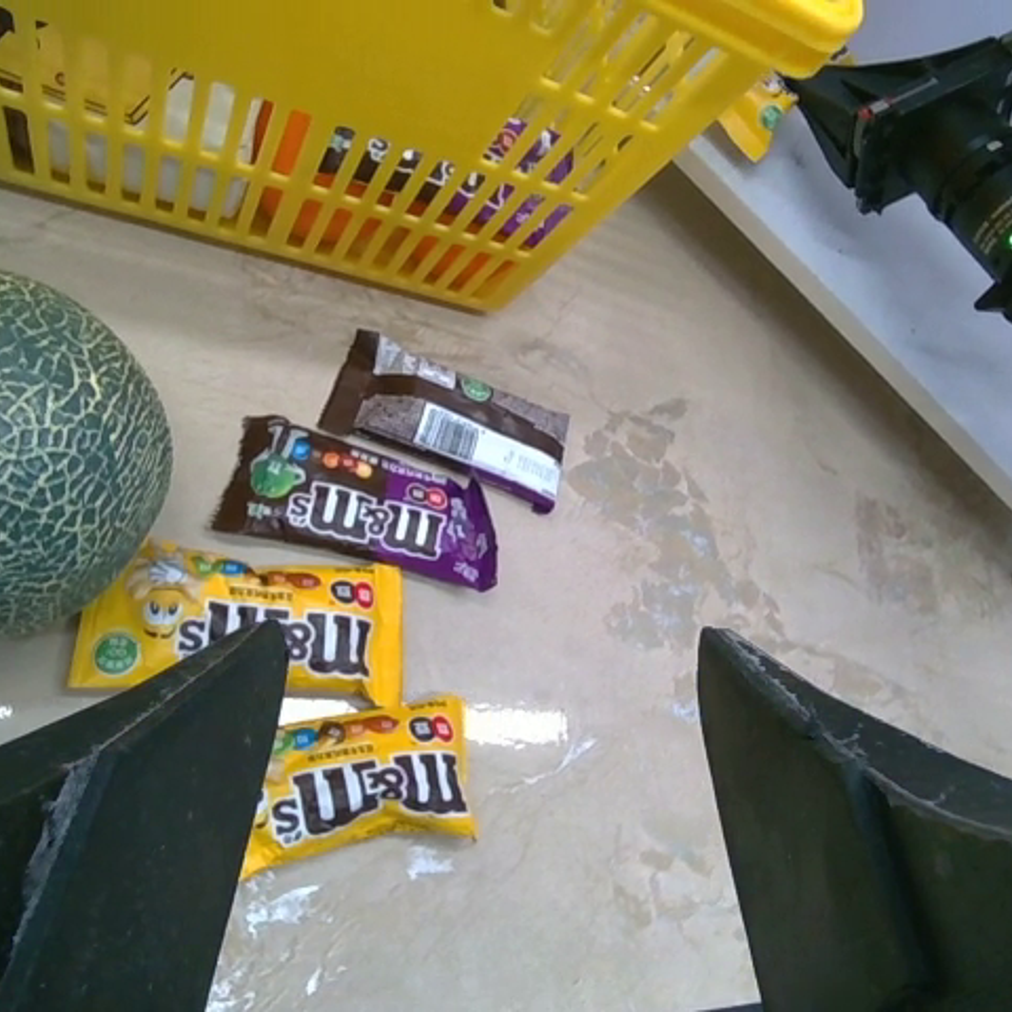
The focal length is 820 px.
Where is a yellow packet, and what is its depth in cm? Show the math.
Location: (355, 779)
Edge pixels: (341, 718), (361, 840)
Span in pixels = √((361 − 341)² + (840 − 718)²) = 124 px
Actual span ≈ 4.9 cm
Distance from the camera = focal length × actual span / span in pixels = 820 × 4.9 / 124 = 32.4 cm
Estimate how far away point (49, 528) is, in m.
0.23
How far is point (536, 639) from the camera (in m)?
0.41
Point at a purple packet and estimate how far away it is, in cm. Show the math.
Location: (302, 485)
Edge pixels: (235, 470), (492, 528)
Span in pixels = √((492 − 235)² + (528 − 470)²) = 263 px
Actual span ≈ 12.1 cm
Distance from the camera = focal length × actual span / span in pixels = 820 × 12.1 / 263 = 37.7 cm
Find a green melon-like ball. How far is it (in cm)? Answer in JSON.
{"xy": [11, 454], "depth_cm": 22.4}
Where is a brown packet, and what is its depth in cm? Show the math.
Location: (397, 399)
Edge pixels: (339, 376), (559, 461)
Span in pixels = √((559 − 339)² + (461 − 376)²) = 236 px
Actual span ≈ 12.2 cm
Distance from the camera = focal length × actual span / span in pixels = 820 × 12.2 / 236 = 42.4 cm
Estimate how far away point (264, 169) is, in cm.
35.3
